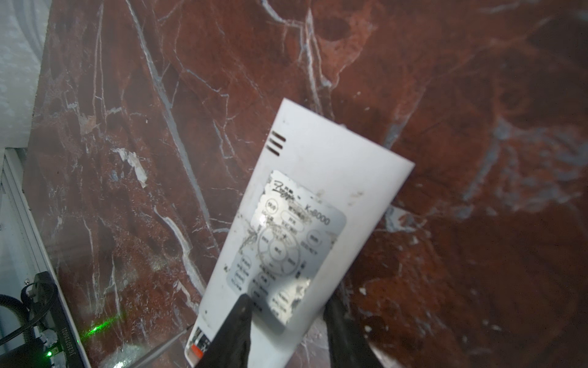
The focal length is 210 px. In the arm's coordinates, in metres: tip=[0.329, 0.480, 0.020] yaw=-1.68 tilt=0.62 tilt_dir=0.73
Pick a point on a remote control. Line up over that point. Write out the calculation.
Remote control: pixel (302, 207)
Going straight down, the gripper lands at: (284, 303)
Offset right in the image ≈ 0.012 m
Offset up in the image ≈ 0.044 m
Image right, in the arm's axes = (cos(yaw), sin(yaw)) = (cos(-1.68), sin(-1.68)) = (-0.109, -0.994)
Image up, in the arm's axes = (-sin(yaw), cos(yaw)) = (0.994, -0.109)
Move = offset right * image right + offset up * image up = 0.012 * (-0.109, -0.994) + 0.044 * (0.994, -0.109) = (0.042, -0.017) m
Target = tip + move = (0.329, 0.480) + (0.042, -0.017) = (0.371, 0.463) m
Distance to move = sqrt(0.042^2 + (-0.017)^2) = 0.045 m
Lined up already (within 0.02 m)? 0.045 >= 0.02, so no
